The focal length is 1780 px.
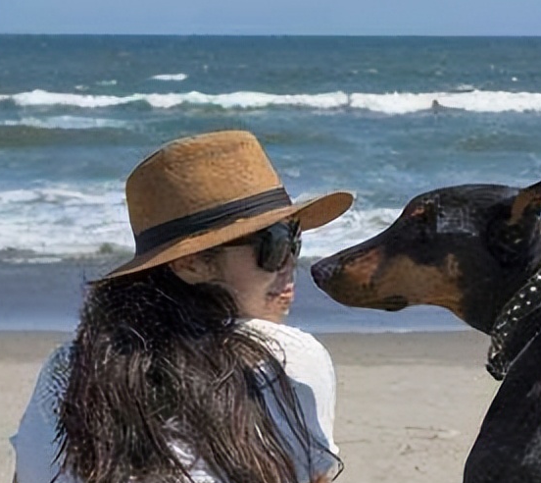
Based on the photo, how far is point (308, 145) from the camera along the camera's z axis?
2401cm

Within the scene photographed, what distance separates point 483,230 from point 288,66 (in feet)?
156

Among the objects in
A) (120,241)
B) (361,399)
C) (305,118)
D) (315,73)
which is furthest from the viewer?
(315,73)

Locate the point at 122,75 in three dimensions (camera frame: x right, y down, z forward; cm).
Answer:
(-373, -419, 4518)

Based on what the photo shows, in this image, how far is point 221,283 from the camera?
2856 mm

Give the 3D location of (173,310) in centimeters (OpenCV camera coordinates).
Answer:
(-14, 10, 270)

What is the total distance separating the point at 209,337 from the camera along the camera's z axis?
2.66 metres

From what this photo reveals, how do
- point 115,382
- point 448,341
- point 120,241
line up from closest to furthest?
point 115,382 → point 448,341 → point 120,241

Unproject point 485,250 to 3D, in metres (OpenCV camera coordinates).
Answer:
(0.44, 0.02, 3.61)

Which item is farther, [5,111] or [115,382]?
[5,111]

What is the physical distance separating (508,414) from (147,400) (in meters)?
0.93

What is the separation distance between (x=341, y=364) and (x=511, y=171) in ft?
39.8

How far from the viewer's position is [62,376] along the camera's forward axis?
8.68 feet

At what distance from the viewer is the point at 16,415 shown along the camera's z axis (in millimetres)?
7955

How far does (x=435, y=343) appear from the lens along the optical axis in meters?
9.65

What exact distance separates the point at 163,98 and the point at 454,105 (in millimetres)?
5302

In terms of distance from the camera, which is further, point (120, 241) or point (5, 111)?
point (5, 111)

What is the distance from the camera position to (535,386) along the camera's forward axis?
322 centimetres

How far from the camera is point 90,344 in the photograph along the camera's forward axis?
2.62 metres

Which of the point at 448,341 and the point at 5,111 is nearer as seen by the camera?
the point at 448,341

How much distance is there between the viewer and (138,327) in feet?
8.66

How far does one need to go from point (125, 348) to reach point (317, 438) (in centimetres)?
33

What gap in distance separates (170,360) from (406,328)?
7.58 meters
